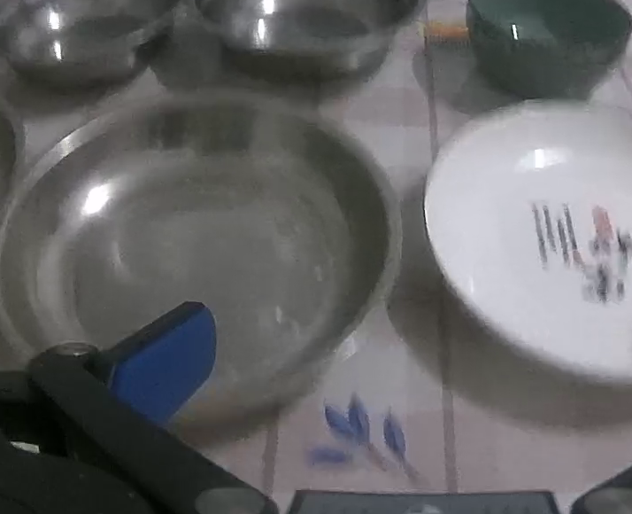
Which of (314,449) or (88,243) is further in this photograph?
(88,243)

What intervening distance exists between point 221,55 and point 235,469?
11.37 inches

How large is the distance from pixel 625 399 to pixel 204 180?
244mm

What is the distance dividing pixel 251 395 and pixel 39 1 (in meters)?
0.375

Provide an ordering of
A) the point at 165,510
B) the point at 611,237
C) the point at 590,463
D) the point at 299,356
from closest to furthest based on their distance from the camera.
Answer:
the point at 165,510, the point at 590,463, the point at 299,356, the point at 611,237

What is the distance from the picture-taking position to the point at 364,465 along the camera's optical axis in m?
0.260

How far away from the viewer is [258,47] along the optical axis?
0.384 metres

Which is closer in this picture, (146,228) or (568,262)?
(568,262)

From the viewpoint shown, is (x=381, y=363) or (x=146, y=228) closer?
(x=381, y=363)

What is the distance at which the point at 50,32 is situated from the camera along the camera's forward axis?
1.538 feet

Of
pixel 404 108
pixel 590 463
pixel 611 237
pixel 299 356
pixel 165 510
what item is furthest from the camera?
pixel 404 108

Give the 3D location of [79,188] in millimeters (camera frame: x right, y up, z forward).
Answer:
(-129, 33, 342)

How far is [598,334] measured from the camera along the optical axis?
0.931 feet

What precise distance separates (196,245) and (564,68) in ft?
0.797

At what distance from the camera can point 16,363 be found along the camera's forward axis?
29.0 centimetres

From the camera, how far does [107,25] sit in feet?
1.525

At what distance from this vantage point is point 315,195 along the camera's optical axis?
344 millimetres

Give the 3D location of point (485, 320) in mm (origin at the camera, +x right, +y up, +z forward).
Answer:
(69, -27, 268)

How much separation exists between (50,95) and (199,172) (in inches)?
5.82

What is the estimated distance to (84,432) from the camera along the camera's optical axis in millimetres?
75

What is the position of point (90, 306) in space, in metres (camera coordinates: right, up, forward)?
(-0.111, -0.026, 0.312)

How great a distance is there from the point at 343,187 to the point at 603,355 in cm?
15.1

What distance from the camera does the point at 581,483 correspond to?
9.71 inches
